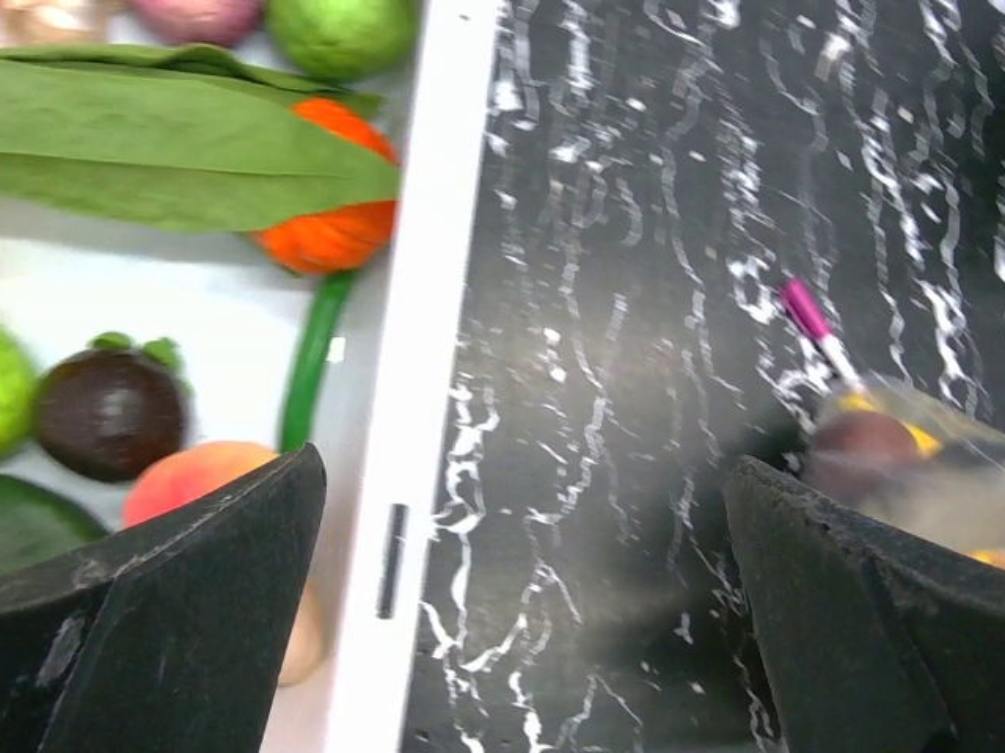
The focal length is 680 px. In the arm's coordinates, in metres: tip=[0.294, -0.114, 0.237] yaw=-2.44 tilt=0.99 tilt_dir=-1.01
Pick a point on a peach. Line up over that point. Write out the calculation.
Peach: at (192, 479)
Going straight down, the gripper lands at: (445, 457)
Gap right in the picture: about -0.110 m
Gap up in the picture: about -0.008 m
Picture right, in the arm's axes = (cos(yaw), sin(yaw)) = (cos(-2.44), sin(-2.44)) = (-0.764, -0.645)
Picture up, in the arm's axes = (-sin(yaw), cos(yaw)) = (0.645, -0.764)
Move = gap right * picture right + gap up * picture up = -0.110 * (-0.764, -0.645) + (-0.008) * (0.645, -0.764) = (0.079, 0.077) m
New position = tip + move = (0.294, -0.114) + (0.079, 0.077) = (0.373, -0.037) m
Distance to move = sqrt(0.079^2 + 0.077^2) = 0.110 m
Lined up before the move (within 0.02 m)? 0.110 >= 0.02, so no
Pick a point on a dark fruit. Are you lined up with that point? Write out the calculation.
Dark fruit: at (110, 411)
Going straight down, the gripper lands at: (445, 457)
Gap right in the picture: about -0.146 m
Gap up in the picture: about 0.020 m
Picture right, in the arm's axes = (cos(yaw), sin(yaw)) = (cos(-2.44), sin(-2.44)) = (-0.764, -0.645)
Picture up, in the arm's axes = (-sin(yaw), cos(yaw)) = (0.645, -0.764)
Move = gap right * picture right + gap up * picture up = -0.146 * (-0.764, -0.645) + 0.020 * (0.645, -0.764) = (0.124, 0.079) m
New position = tip + move = (0.294, -0.114) + (0.124, 0.079) = (0.418, -0.035) m
Distance to move = sqrt(0.124^2 + 0.079^2) = 0.147 m
Lined up (within 0.02 m)? 0.147 >= 0.02, so no
